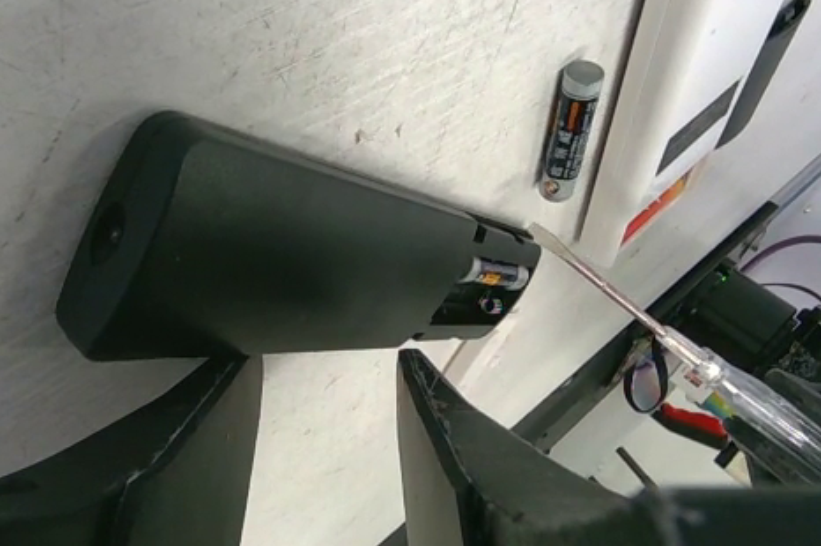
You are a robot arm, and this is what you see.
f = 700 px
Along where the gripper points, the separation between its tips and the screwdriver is 1 in.
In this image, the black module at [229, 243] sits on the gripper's left.
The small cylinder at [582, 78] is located 4 in from the end effector's fingertips.
